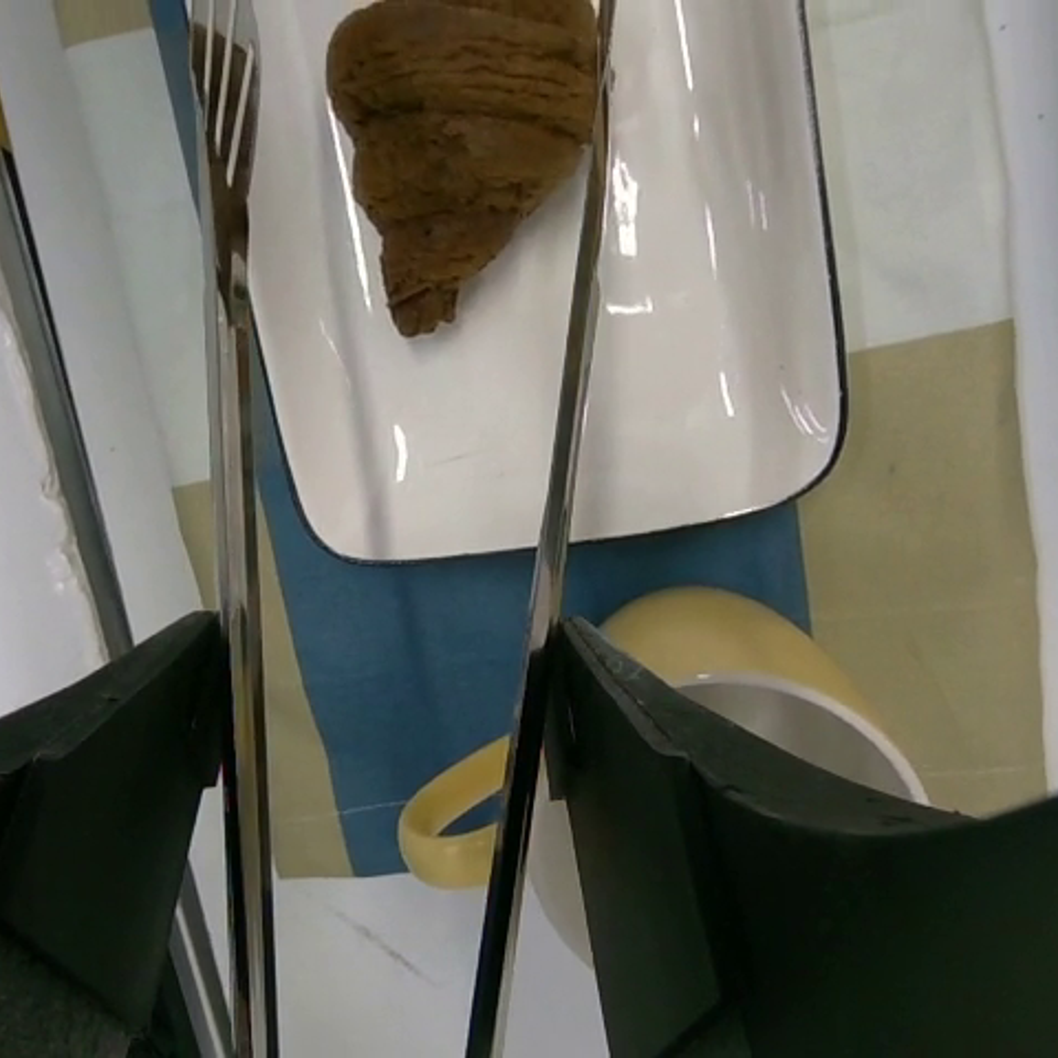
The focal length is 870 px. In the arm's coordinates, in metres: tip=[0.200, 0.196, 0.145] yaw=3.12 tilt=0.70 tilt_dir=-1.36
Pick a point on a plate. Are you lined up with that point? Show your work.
Plate: pixel (415, 441)
Spot straight below the gripper: (470, 521)
Error right in the image ~ -0.016 m
Error up in the image ~ 0.023 m
Image right, in the arm's axes = (cos(yaw), sin(yaw)) = (cos(3.12), sin(3.12)) = (-1.000, 0.022)
Image up, in the arm's axes = (-sin(yaw), cos(yaw)) = (-0.022, -1.000)
Move = error right * image right + error up * image up = -0.016 * (-1.000, 0.022) + 0.023 * (-0.022, -1.000) = (0.015, -0.023) m
New position = tip + move = (0.200, 0.196) + (0.015, -0.023) = (0.215, 0.173) m
Length of the move = sqrt(0.015**2 + (-0.023)**2) = 0.027 m
Lined up (within 0.02 m)? 0.027 >= 0.02, so no
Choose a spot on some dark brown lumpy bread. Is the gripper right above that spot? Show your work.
Dark brown lumpy bread: pixel (459, 98)
Spot straight below the gripper: (470, 521)
Error right in the image ~ 0.001 m
Error up in the image ~ 0.105 m
Image right, in the arm's axes = (cos(yaw), sin(yaw)) = (cos(3.12), sin(3.12)) = (-1.000, 0.022)
Image up, in the arm's axes = (-sin(yaw), cos(yaw)) = (-0.022, -1.000)
Move = error right * image right + error up * image up = 0.001 * (-1.000, 0.022) + 0.105 * (-0.022, -1.000) = (-0.003, -0.105) m
New position = tip + move = (0.200, 0.196) + (-0.003, -0.105) = (0.197, 0.091) m
Length of the move = sqrt((-0.003)**2 + (-0.105)**2) = 0.105 m
Lined up (within 0.02 m)? 0.105 >= 0.02, so no
